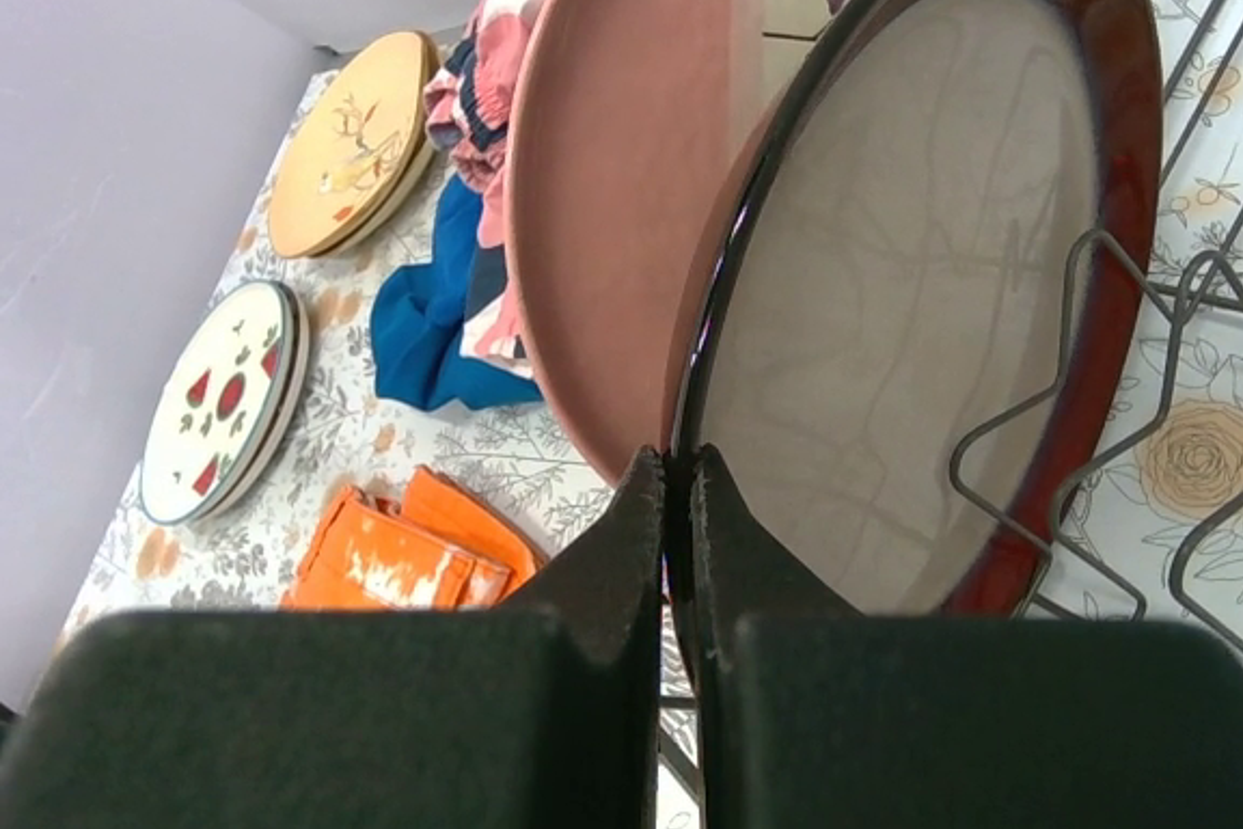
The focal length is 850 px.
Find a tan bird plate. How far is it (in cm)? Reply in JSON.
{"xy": [357, 141], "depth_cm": 68.9}
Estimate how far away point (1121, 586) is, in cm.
26.3
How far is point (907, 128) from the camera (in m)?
0.188
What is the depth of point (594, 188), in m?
0.204
